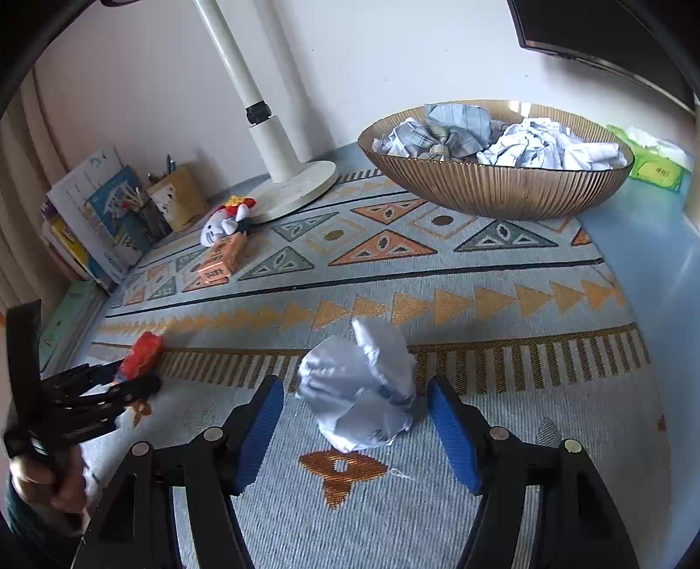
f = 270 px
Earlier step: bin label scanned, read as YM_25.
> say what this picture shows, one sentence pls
A gripper's open jaws are around a crumpled pale ball on a patterned cloth, with a ribbed bowl of crumpled items behind it.
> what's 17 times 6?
102
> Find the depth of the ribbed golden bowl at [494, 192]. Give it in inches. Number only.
5.2
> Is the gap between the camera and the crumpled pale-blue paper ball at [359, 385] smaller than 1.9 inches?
no
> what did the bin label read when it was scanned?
YM_25
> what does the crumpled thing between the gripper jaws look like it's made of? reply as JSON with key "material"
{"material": "paper"}
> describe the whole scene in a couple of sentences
A table is covered with a grey cloth with triangle and stripe patterns, and a wide golden-brown bowl of crumpled stuff sits toward the back. A white stand, a small plush toy, an orange box and some books and pens are to the left. Two grippers are in view, one in front with blue pads around a crumpled ball and a hand-held black one at the left near a red object.
